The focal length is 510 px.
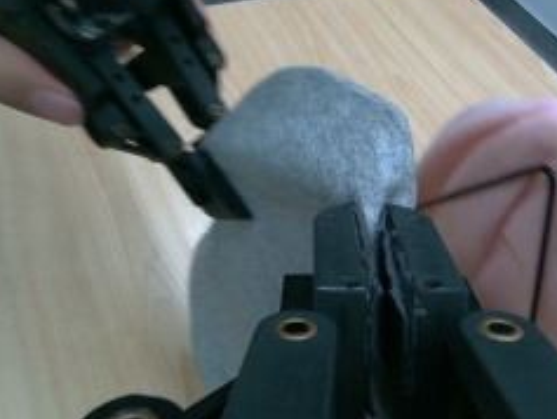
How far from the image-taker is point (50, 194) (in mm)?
399

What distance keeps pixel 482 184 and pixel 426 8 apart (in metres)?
0.420

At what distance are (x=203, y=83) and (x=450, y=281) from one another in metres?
0.176

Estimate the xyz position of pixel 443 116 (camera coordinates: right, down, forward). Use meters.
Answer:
(0.159, -0.090, 0.481)

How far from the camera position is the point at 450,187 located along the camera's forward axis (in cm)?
26.4

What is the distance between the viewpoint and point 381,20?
56.7 centimetres

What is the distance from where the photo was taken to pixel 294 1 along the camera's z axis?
22.58 inches

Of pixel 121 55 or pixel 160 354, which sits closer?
pixel 121 55

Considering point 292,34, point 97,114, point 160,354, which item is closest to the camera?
point 97,114

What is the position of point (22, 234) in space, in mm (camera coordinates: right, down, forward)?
(-179, 17, 376)

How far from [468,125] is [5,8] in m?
0.196

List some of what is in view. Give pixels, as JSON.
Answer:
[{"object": "grey cloth", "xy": [299, 156]}]

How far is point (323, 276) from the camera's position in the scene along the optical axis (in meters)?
0.081

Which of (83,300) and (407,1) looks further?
(407,1)

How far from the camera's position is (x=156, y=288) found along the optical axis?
35.7 centimetres

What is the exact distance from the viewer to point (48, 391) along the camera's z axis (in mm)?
314

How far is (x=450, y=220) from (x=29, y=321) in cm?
26.8

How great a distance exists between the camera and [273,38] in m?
0.529
